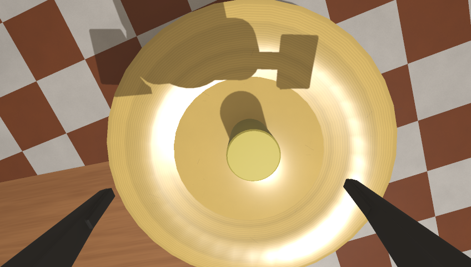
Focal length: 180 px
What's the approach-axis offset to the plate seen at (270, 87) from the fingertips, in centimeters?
About 11.0 cm, forward only.
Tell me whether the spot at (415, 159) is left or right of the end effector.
Right, no doubt.
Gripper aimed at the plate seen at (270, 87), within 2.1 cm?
no
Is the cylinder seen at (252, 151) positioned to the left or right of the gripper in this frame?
Right, judging by the image.
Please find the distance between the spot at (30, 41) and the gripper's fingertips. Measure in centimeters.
24.2 cm away.
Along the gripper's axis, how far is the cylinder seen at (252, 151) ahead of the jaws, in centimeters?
That'd be 4.4 cm.
